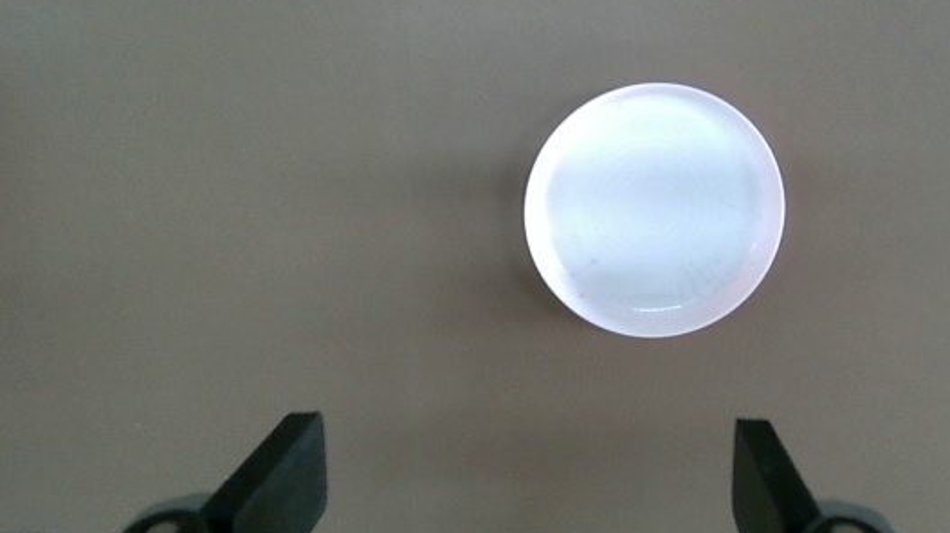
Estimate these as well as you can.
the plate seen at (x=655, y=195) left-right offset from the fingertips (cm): right by 6.8
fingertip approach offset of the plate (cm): 34.8
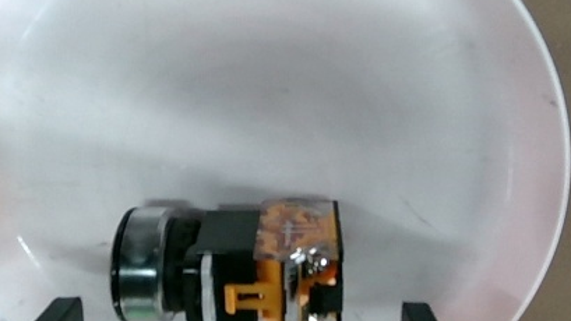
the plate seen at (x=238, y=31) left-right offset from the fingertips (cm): left by 0.2
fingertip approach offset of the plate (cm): 0.7
